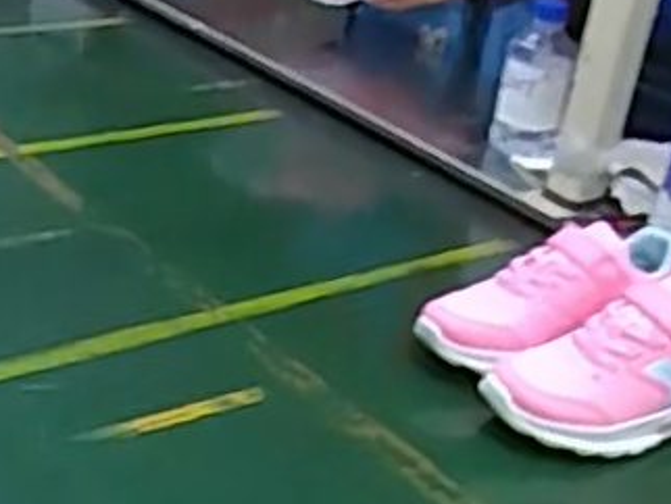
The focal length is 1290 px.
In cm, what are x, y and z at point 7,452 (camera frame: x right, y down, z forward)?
(-21.5, 13.2, 83.2)

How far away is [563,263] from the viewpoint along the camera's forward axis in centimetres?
103.6

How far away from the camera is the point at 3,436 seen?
33.42 inches

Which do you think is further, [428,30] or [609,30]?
[428,30]

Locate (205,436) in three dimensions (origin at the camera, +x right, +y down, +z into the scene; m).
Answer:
(-0.091, 0.129, 0.898)

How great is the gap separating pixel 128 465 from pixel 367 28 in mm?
1163

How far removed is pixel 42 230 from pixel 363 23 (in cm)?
85.4

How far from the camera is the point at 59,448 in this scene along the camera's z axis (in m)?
0.850

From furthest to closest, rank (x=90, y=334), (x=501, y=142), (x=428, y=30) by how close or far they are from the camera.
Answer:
(x=428, y=30) > (x=501, y=142) > (x=90, y=334)

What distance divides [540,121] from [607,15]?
0.190 metres

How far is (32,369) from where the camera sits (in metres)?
0.935

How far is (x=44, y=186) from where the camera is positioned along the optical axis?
124.3 cm

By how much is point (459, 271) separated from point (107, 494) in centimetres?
45.9

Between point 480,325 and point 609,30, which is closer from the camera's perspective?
point 480,325

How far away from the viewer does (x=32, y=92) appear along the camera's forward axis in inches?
69.74

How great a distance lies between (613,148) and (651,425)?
424 millimetres

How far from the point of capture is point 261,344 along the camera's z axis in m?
1.021

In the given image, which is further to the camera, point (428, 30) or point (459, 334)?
point (428, 30)

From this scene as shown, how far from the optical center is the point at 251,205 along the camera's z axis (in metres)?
1.568

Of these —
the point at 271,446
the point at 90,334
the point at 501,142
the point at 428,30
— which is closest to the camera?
the point at 271,446

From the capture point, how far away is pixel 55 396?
35.95 inches

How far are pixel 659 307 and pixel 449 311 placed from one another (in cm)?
15.8

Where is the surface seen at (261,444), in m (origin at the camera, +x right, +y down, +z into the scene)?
(-0.051, 0.133, 0.891)
